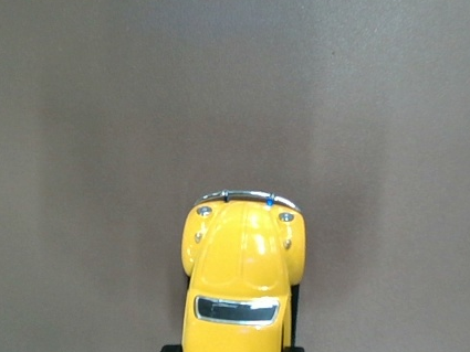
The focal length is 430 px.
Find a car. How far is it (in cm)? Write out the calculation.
Position in the image: (242, 235)
Endpoints: (184, 328), (293, 330)
Size in the image = sqrt((293 - 184)^2 + (330 - 328)^2) = 109 px
True size ≈ 3.9 cm
Depth = focal length * true size / size in the image = 430 * 3.9 / 109 = 15.4 cm
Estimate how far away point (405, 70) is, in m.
0.169
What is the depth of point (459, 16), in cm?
16.6
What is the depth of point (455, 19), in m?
0.166
